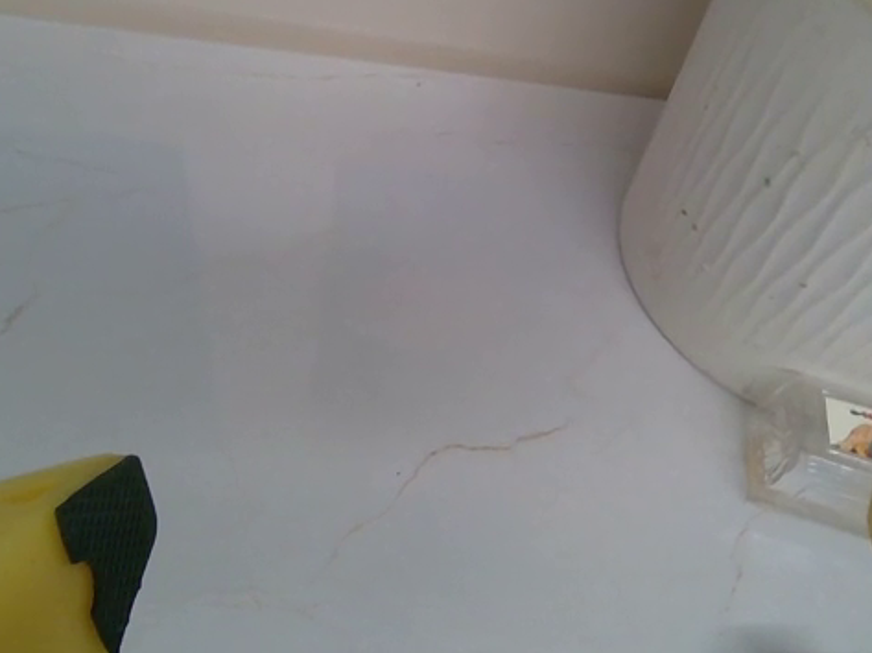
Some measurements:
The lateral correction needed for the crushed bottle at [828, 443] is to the right.
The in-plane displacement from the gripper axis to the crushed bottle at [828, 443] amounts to 6.0 inches right and 6.6 inches down.
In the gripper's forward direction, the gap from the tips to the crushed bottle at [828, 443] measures 7.5 inches.
